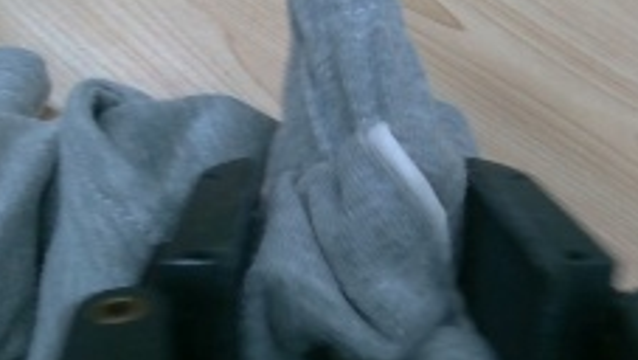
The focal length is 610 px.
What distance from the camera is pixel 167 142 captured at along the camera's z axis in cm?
11.7

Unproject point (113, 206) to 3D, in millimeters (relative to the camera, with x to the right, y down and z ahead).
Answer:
(-34, 4, 102)

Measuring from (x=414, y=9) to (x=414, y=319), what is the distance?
0.137 metres

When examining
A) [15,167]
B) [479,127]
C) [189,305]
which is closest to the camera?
[189,305]

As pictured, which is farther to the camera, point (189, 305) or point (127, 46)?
point (127, 46)

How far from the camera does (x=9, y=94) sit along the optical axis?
154 mm

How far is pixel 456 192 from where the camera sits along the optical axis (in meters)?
0.096

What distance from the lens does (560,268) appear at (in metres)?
0.072

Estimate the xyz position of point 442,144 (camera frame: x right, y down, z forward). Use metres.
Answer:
(0.019, -0.006, 0.097)

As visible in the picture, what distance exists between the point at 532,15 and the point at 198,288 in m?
0.167

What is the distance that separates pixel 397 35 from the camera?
104 millimetres

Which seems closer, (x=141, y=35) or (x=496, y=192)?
(x=496, y=192)

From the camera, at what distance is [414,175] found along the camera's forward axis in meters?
0.091

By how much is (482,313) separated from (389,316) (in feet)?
0.047

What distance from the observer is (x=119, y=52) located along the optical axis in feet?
0.621

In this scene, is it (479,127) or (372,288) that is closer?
(372,288)

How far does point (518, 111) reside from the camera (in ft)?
0.616

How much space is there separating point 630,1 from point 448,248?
0.511ft

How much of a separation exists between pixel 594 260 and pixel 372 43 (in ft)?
0.157

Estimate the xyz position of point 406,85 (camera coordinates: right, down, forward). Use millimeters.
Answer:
(14, -15, 98)

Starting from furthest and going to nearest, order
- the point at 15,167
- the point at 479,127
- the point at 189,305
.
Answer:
the point at 479,127
the point at 15,167
the point at 189,305

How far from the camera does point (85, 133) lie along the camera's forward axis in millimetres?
119
